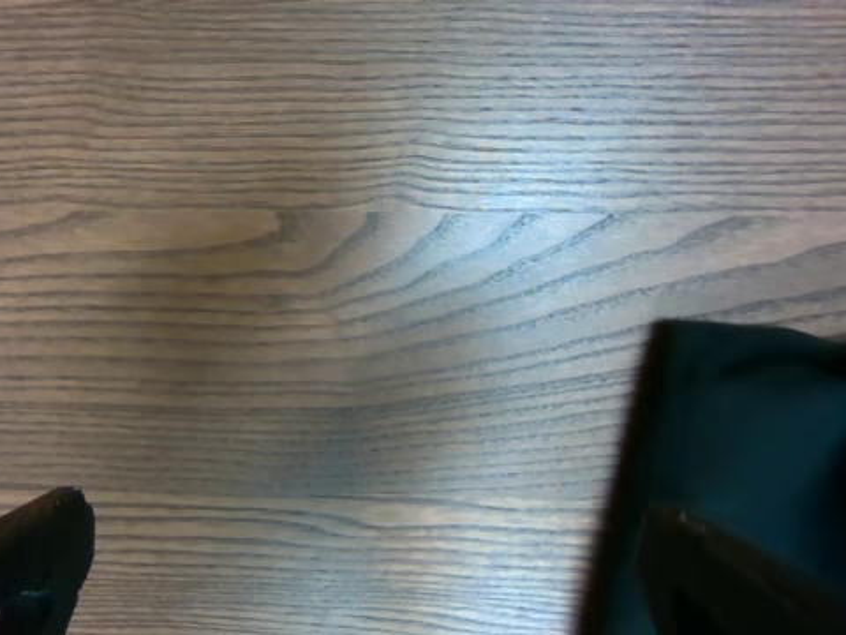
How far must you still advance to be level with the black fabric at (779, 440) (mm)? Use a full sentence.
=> In the gripper's forward direction, the gap from the tips to the black fabric measures 114 mm.
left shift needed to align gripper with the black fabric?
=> No
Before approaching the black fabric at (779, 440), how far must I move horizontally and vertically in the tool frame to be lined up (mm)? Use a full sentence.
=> In the tool frame, pointing the fingers straight at the black fabric at (779, 440) calls for a shift of 167 mm right and 73 mm down.
